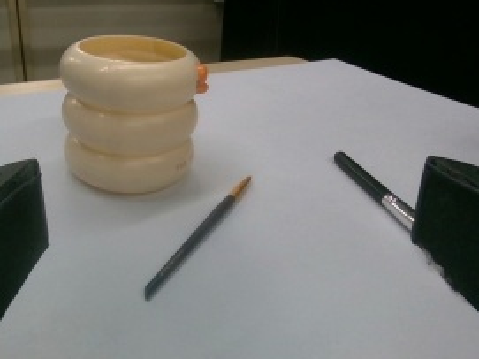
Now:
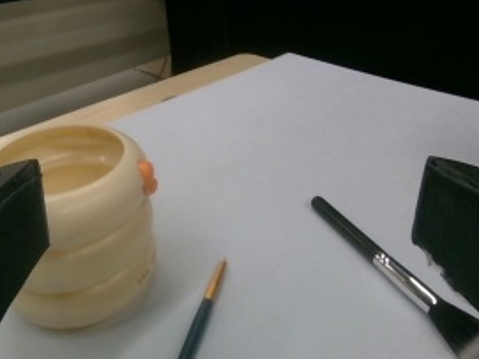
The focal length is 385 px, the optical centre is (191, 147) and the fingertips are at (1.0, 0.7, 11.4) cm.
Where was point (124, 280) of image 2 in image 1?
[164, 163]
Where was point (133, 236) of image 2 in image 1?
[178, 125]
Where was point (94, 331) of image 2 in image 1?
[130, 199]
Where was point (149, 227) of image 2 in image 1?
[190, 130]
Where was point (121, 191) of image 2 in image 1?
[175, 79]
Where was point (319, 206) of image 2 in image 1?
[340, 159]
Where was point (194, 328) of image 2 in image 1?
[217, 210]
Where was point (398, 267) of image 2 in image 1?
[403, 206]
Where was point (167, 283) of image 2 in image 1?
[197, 184]
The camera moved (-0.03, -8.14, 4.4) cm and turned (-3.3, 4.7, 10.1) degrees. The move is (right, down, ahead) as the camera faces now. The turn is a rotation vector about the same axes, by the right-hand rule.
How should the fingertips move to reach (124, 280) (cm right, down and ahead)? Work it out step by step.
Same point in image 1: (164, 163)
Lens distortion: small
Without the rotation = (164, 163) rotated by (3.3, -4.7, -10.1) degrees = (134, 148)
Shift in y = 148 − 280 = -132 px
Pixels from centre = 148 − 147 = 1 px
Depth = (focal length × move down − pixels from centre × move ahead) ÷ shift = (385 × (-8.14) − 1 × 4.4) ÷ (-132) = (-3133.9 − 4.4) ÷ (-132) = -3138.3 ÷ (-132) = 23.8 cm
Right of the camera = (x − centre x) × depth ÷ focal length = (124 − 191) × 23.8 ÷ 385 = -4.1 cm
Down from the camera = (y − centre y) × depth ÷ focal length = (280 − 147) × 23.8 ÷ 385 = 8.2 cm
From the fingertips = (right, down, depth) − fingertips = (-4.1, 8.2, 23.8) − (1.0, 0.7, 11.4) = (-5.1, 7.5, 12.4) cm
Between the fingers? no
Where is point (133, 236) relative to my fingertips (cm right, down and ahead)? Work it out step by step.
Same point in image 1: (178, 125)
Lens distortion: small
Without the rotation = (178, 125) rotated by (3.3, -4.7, -10.1) degrees = (141, 108)
Shift in y = 108 − 236 = -128 px
Pixels from centre = 108 − 147 = -39 px
Depth = (focal length × move down − pixels from centre × move ahead) ÷ shift = (385 × (-8.14) − (-39) × 4.4) ÷ (-128) = (-3133.9 − (-171.6)) ÷ (-128) = -2962.3 ÷ (-128) = 23.1 cm
Right of the camera = (x − centre x) × depth ÷ focal length = (133 − 191) × 23.1 ÷ 385 = -3.5 cm
Down from the camera = (y − centre y) × depth ÷ focal length = (236 − 147) × 23.1 ÷ 385 = 5.3 cm
From the fingertips = (right, down, depth) − fingertips = (-3.5, 5.3, 23.1) − (1.0, 0.7, 11.4) = (-4.5, 4.6, 11.7) cm
Between the fingers? no
